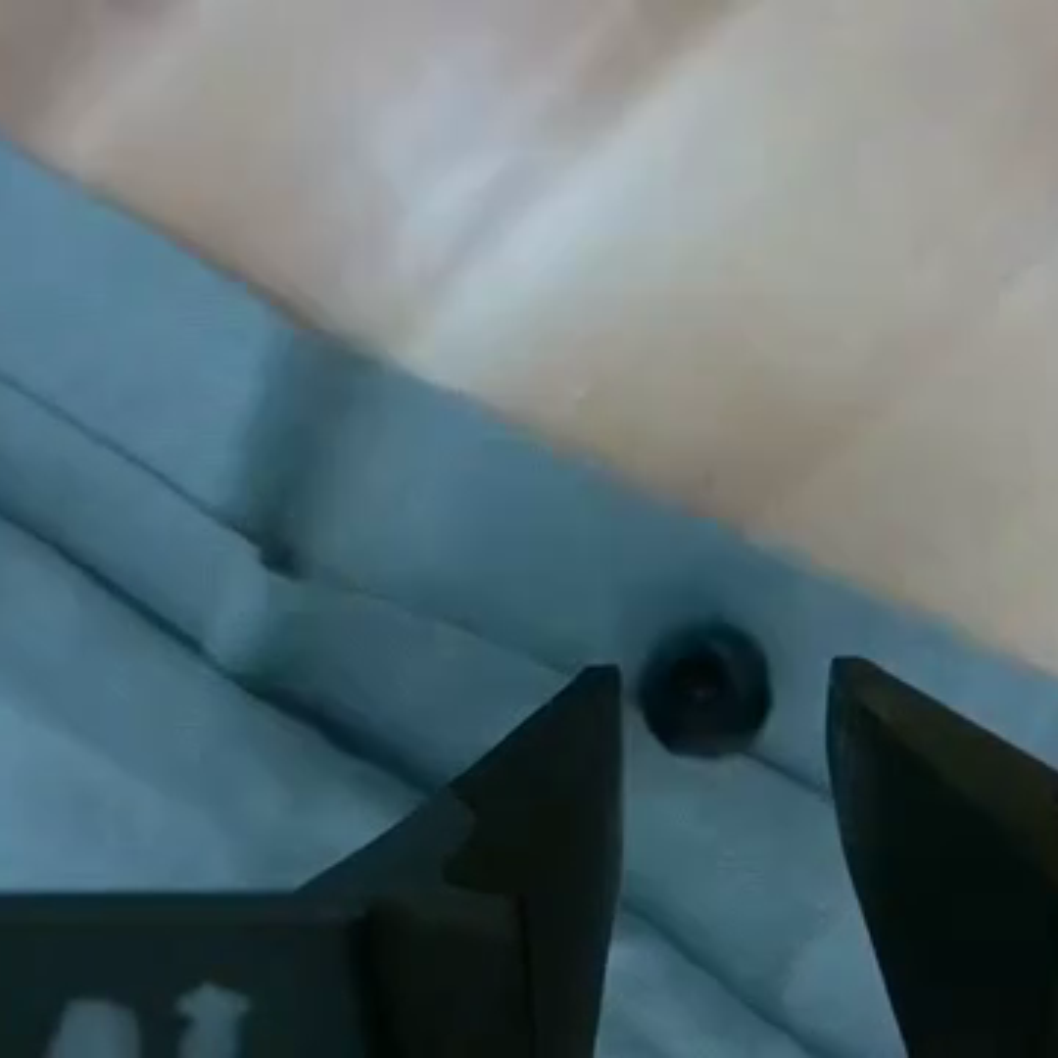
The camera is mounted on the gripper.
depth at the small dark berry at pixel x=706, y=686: 114 mm
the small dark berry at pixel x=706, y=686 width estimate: 16 mm
